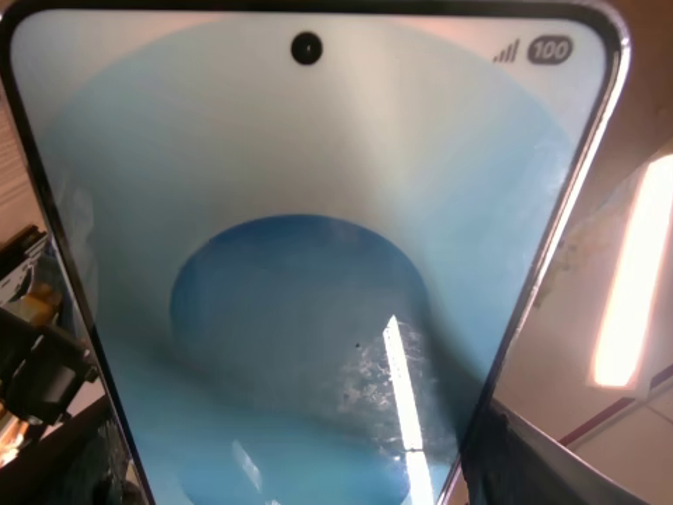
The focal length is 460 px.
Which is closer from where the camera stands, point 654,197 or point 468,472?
point 468,472

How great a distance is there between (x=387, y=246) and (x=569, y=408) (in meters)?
2.448

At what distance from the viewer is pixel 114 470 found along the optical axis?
8.0 cm

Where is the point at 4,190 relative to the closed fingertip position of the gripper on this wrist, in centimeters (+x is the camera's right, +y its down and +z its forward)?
(-30.9, -9.4, 31.4)

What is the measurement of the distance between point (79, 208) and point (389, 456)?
0.248ft

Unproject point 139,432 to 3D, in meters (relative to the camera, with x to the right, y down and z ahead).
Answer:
(-0.039, 0.036, 0.087)

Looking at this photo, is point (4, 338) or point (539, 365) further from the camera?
point (539, 365)

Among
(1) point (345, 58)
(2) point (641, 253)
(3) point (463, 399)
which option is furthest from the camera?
(2) point (641, 253)

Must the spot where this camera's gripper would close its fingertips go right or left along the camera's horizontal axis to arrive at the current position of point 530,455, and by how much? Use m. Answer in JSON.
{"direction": "right", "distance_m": 0.037}

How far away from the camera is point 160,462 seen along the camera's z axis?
3.60 inches

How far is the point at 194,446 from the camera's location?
0.296 ft

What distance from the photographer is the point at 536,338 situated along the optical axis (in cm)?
244.0

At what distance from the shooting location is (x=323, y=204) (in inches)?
2.55

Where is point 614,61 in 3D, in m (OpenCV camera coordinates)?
(0.033, -0.023, 0.056)

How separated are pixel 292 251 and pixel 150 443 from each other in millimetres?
53

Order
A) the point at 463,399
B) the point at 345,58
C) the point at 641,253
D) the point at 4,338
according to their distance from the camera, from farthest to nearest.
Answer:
the point at 641,253 → the point at 4,338 → the point at 463,399 → the point at 345,58

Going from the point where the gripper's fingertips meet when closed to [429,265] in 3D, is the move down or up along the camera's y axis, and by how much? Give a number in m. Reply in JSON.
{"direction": "up", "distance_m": 0.032}

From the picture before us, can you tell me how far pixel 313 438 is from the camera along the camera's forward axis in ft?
0.298

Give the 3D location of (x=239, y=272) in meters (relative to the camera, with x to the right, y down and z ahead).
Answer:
(-0.015, 0.003, 0.069)

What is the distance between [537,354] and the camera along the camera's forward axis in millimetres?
2400

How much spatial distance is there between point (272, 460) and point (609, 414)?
233.9 centimetres

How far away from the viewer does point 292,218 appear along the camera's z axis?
6.6 cm

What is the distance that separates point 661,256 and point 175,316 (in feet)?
7.016

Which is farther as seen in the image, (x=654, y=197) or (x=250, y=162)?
(x=654, y=197)

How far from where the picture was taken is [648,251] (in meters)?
1.837

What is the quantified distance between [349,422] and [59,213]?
6.3cm

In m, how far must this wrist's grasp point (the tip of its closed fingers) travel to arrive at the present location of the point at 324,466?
0.013
